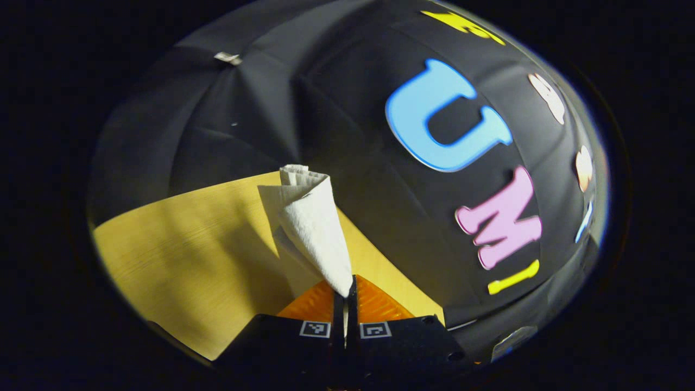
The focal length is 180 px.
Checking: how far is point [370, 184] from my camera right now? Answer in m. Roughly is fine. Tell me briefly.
The distance from the camera to point [370, 184] is 0.53m.

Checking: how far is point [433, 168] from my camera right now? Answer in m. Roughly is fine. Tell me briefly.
The distance from the camera to point [433, 168] is 0.41m.

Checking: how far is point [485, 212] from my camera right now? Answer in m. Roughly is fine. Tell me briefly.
The distance from the camera to point [485, 212] is 0.37m.

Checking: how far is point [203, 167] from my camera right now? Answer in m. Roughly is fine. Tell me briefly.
The distance from the camera to point [203, 167] is 0.45m.

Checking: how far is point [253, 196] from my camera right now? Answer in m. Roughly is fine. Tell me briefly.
The distance from the camera to point [253, 196] is 0.36m.

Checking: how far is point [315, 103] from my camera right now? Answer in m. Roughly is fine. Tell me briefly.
The distance from the camera to point [315, 103] is 0.48m.

